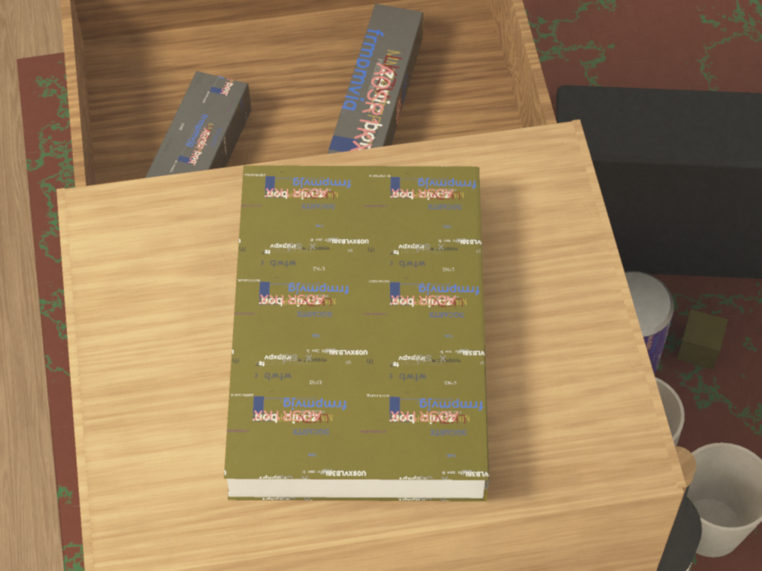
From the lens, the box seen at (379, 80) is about 1.37 m away.
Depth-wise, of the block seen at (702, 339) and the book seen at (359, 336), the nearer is the book.
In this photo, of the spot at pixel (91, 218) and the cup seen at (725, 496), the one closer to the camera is the spot at pixel (91, 218).
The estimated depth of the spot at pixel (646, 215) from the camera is 1.61 m.
